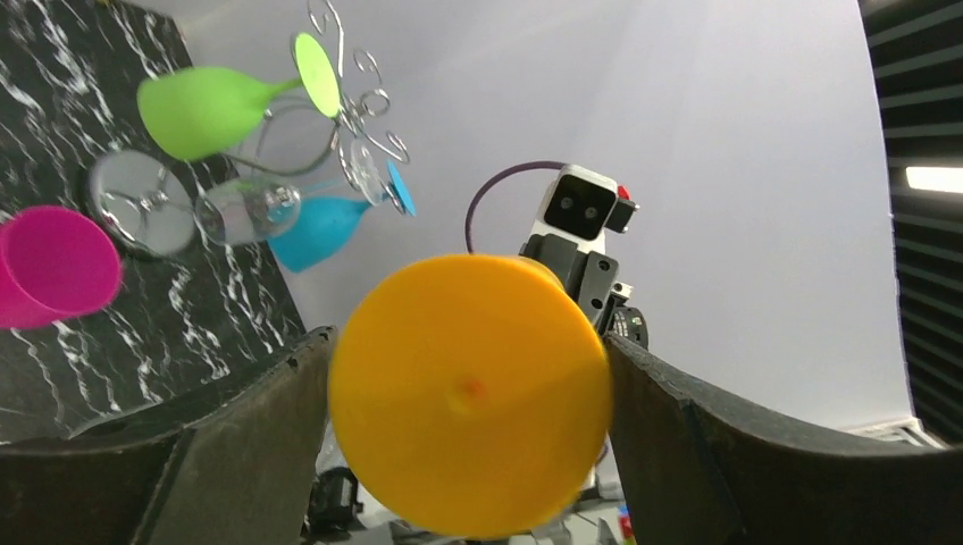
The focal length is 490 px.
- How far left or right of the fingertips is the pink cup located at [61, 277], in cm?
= left 33.2
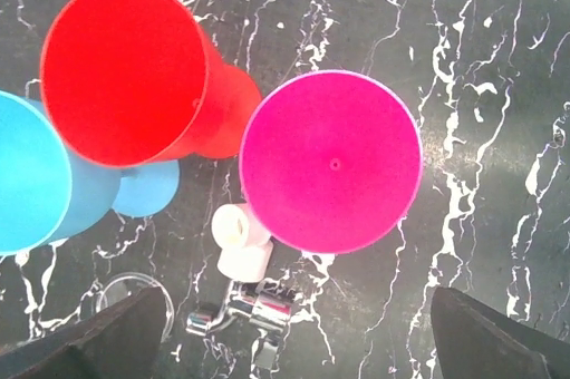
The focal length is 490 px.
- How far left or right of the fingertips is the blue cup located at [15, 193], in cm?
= left 16.8
